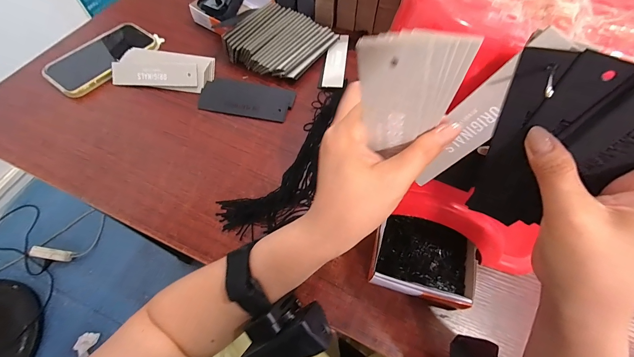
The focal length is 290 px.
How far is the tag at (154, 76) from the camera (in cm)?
42.5
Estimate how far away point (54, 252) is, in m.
1.03
